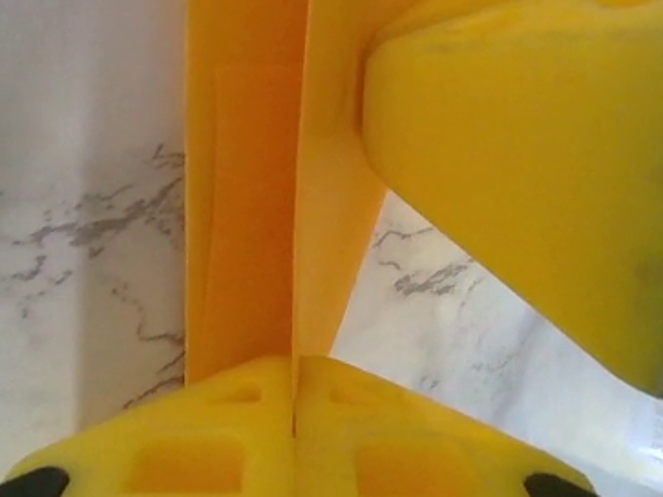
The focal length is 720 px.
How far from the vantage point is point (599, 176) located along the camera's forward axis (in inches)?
2.44

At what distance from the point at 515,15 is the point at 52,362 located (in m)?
0.058

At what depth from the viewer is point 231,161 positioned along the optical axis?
0.272 feet

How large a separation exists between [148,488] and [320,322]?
36 mm

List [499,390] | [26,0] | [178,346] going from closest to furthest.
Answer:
1. [26,0]
2. [178,346]
3. [499,390]

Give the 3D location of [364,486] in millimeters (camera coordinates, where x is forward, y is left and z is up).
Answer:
(73, -3, -23)

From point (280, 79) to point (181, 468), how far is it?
44 millimetres

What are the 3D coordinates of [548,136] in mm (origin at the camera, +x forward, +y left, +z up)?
(64, -19, 10)

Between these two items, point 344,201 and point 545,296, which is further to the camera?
point 344,201

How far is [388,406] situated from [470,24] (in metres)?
0.041

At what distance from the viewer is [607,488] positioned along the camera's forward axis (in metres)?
0.193

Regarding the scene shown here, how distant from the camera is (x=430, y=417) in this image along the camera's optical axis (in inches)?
2.98

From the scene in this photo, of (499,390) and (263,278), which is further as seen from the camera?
(499,390)

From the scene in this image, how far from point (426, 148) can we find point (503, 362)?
77 millimetres

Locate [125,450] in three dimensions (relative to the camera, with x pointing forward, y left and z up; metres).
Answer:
(0.068, 0.019, -0.019)

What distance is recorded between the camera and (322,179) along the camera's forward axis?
8.9 centimetres

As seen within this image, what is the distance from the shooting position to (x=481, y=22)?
0.071 meters

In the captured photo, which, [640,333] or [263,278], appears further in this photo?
[263,278]

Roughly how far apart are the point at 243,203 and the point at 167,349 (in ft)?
0.063

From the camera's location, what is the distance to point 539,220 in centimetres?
6.8

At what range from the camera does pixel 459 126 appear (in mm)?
71

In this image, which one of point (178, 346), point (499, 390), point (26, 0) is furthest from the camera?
point (499, 390)

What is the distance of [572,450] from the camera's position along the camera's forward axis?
17.3 cm
